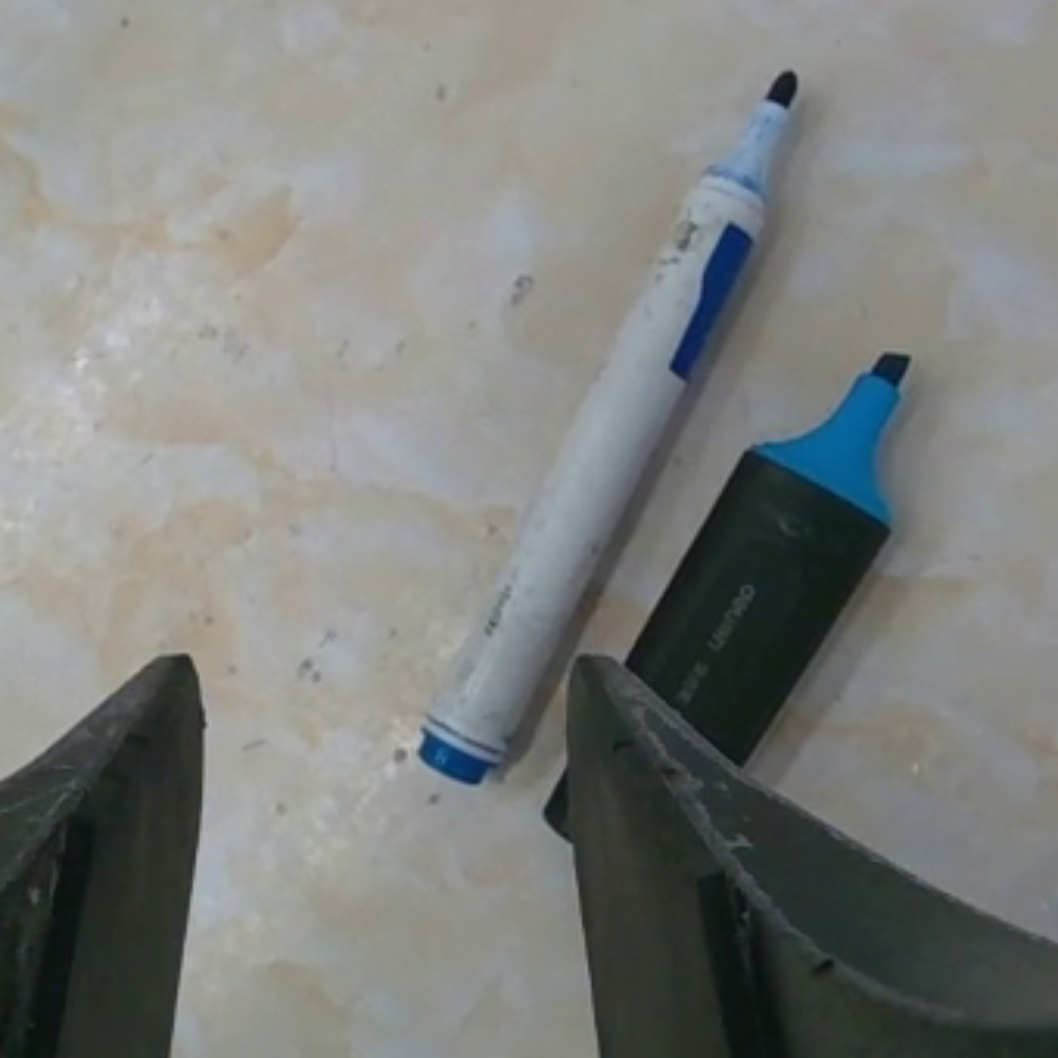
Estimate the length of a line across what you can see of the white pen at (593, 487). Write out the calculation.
Real size ≈ 13.9 cm
Edges: (449, 776), (796, 83)
Apparent size = √((796 - 449)² + (776 - 83)²) = 775 px
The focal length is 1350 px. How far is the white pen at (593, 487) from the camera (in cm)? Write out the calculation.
Depth = focal length × real size / apparent size = 1350 × 13.9 / 775 = 24.2 cm
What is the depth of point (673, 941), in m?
0.091
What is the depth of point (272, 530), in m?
0.265
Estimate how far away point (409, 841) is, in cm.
24.9
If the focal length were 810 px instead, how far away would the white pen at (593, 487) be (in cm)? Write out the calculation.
Depth = focal length × real size / apparent size = 810 × 13.9 / 775 = 14.5 cm
